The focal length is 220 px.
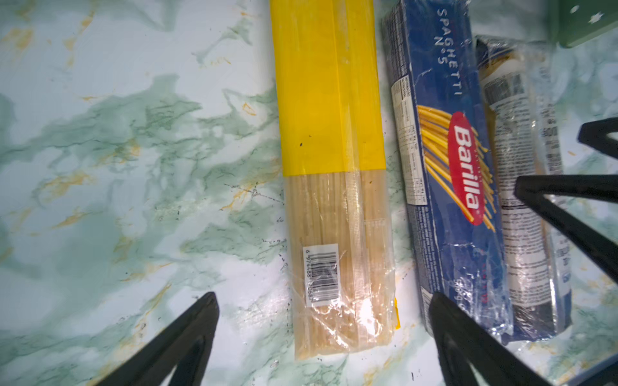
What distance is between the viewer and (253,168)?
6.83 inches

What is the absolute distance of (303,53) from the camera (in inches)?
6.24

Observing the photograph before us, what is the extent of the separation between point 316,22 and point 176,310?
224 millimetres

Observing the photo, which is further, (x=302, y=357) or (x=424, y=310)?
(x=424, y=310)

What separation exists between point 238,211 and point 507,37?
330mm

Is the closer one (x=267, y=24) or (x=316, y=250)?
(x=316, y=250)

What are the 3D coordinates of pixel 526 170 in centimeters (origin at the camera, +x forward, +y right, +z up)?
(19.7, 18.8, 0.9)

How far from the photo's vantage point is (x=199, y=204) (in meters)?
0.16

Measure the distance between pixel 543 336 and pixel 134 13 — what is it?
424 mm

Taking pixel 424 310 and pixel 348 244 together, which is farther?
pixel 424 310

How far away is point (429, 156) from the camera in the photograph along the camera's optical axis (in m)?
0.17

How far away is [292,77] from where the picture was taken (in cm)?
15.8

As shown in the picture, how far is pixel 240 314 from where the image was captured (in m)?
0.17

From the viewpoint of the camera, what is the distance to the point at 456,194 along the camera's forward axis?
17.0 centimetres

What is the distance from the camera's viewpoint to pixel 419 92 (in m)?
0.17

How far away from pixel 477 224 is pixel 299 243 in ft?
0.46

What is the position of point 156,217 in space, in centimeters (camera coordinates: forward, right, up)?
(15.7, -11.8, -2.5)
